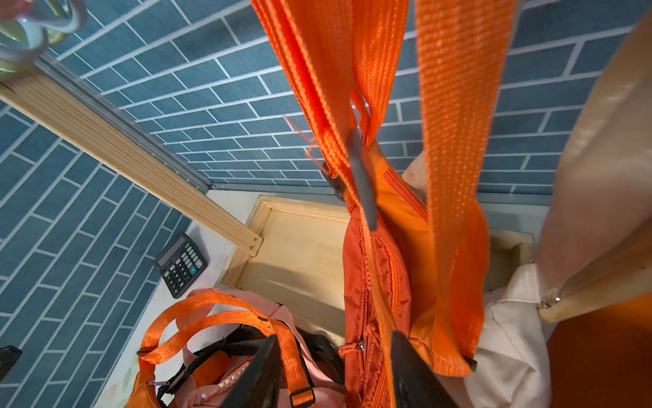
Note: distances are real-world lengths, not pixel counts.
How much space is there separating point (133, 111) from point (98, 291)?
0.446 meters

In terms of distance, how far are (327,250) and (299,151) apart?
0.219 m

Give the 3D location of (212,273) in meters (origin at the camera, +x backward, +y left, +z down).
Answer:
(-0.612, 0.313, 0.154)

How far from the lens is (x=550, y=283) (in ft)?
0.499

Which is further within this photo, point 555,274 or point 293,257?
point 293,257

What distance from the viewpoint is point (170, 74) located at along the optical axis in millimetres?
429

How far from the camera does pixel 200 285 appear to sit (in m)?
0.608

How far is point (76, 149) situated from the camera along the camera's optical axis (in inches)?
21.28

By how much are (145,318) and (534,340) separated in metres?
0.824

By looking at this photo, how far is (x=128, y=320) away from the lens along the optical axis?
2.169 ft

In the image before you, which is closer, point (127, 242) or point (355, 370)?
point (355, 370)

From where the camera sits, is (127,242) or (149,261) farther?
(149,261)

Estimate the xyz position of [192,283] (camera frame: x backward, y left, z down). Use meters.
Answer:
(-0.618, 0.369, 0.180)

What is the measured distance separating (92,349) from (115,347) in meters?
0.051

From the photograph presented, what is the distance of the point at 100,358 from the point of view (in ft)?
2.010

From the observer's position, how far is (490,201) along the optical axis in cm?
44.5

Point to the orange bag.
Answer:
(374,269)

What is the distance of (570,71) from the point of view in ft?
0.835
